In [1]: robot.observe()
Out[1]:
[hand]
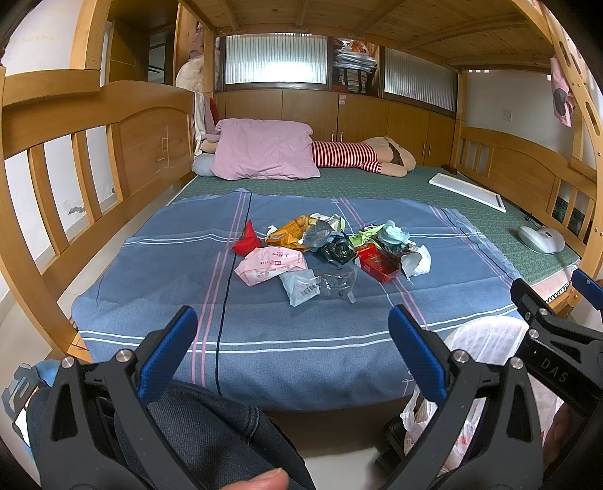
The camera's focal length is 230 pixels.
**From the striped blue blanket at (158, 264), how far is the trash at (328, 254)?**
36.4 centimetres

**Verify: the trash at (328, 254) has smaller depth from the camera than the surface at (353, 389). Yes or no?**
no

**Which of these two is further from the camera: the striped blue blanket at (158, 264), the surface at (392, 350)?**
the striped blue blanket at (158, 264)

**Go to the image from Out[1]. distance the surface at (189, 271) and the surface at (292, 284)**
21.2 centimetres

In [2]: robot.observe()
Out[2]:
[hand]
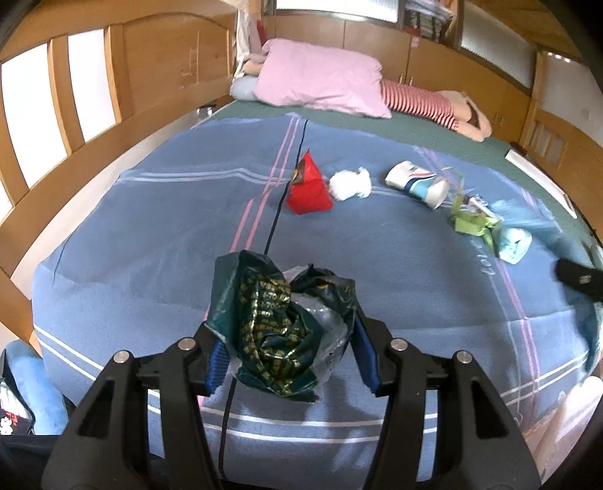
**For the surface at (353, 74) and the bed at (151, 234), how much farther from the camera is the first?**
44.2 centimetres

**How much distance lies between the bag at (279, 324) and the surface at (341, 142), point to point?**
45.2 centimetres

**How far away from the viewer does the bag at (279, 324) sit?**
8.7 centimetres

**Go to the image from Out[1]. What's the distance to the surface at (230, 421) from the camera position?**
16.7 centimetres

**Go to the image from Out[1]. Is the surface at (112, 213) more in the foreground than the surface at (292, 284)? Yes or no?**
no

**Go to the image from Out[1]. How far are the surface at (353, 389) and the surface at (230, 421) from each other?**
18.7 centimetres

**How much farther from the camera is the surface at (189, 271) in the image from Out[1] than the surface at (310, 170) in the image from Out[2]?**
16.7 centimetres

